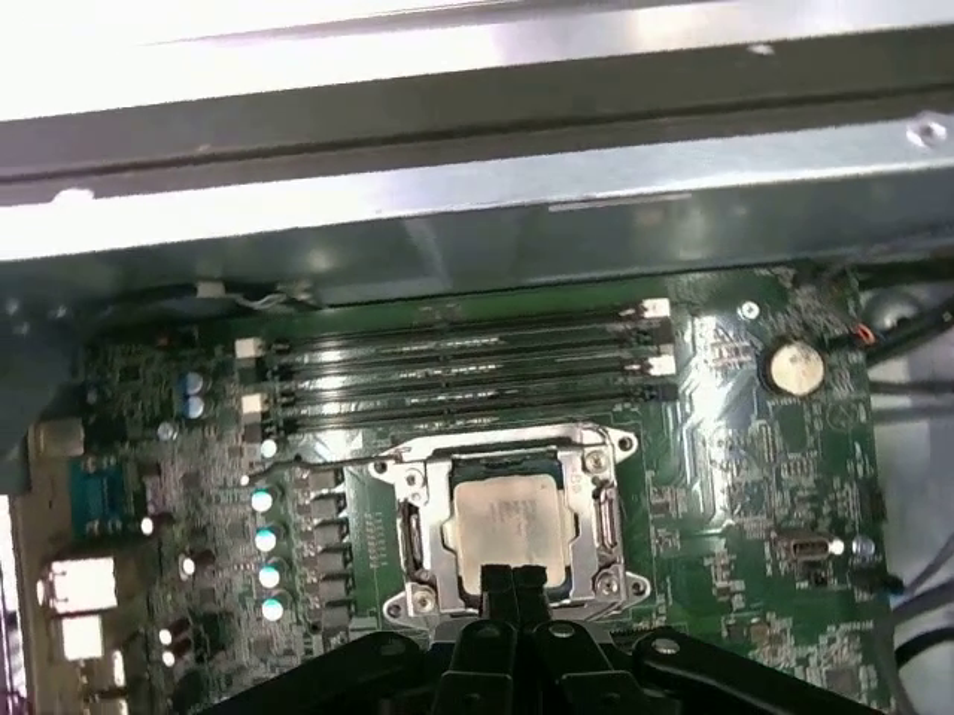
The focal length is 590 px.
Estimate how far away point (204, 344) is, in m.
0.229
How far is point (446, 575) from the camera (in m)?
0.220
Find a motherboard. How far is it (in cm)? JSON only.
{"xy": [289, 484], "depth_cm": 22.8}
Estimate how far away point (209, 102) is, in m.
0.078
